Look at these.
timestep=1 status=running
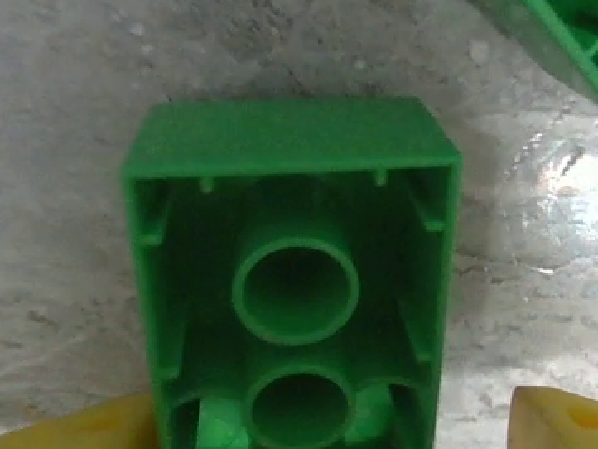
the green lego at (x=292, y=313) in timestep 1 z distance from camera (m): 0.07
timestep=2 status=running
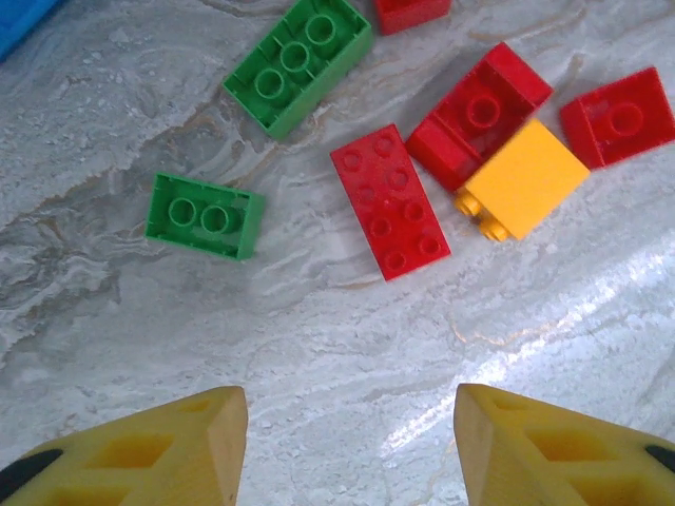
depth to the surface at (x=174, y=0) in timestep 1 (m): 0.07
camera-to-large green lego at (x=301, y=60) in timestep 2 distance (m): 0.19
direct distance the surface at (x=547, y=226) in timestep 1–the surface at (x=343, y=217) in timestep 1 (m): 0.03
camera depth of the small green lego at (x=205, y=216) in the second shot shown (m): 0.19
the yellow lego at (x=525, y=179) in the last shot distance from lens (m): 0.16
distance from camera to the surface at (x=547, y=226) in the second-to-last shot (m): 0.09
